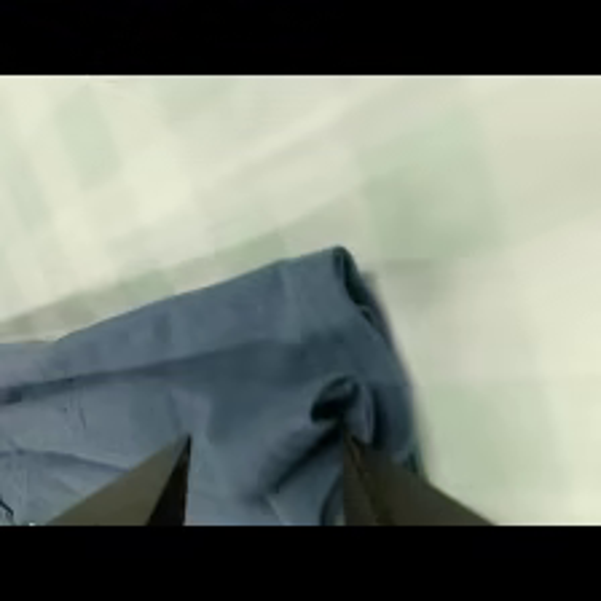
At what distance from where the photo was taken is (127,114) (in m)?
0.255

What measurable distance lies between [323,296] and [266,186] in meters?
0.044

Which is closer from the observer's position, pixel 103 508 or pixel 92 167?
pixel 103 508

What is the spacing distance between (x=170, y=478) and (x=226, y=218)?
0.379ft

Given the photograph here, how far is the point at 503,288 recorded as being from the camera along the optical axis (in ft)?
0.573

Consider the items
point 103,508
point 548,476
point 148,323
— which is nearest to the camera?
point 103,508

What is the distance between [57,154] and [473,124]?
0.699ft

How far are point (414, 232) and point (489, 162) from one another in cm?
3.1

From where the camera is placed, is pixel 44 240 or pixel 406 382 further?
pixel 44 240

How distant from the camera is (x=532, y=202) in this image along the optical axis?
16.0 cm

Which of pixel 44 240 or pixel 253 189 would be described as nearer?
pixel 253 189

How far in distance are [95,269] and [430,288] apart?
0.628 feet

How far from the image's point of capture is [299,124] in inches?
7.82

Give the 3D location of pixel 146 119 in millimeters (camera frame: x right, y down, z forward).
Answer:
(-46, -87, 248)

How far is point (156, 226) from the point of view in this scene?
271 mm

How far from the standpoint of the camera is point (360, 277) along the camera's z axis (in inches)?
8.15

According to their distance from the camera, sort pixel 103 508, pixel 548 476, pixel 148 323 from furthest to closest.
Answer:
1. pixel 148 323
2. pixel 548 476
3. pixel 103 508

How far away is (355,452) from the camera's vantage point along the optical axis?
0.180 meters

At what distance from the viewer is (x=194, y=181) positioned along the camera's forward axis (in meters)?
0.243

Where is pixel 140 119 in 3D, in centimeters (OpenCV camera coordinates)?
(-4.9, -8.7, 25.0)

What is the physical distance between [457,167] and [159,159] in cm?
13.0

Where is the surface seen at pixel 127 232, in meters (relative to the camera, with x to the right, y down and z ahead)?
(-0.063, -0.048, 0.288)

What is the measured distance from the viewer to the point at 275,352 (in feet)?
0.768
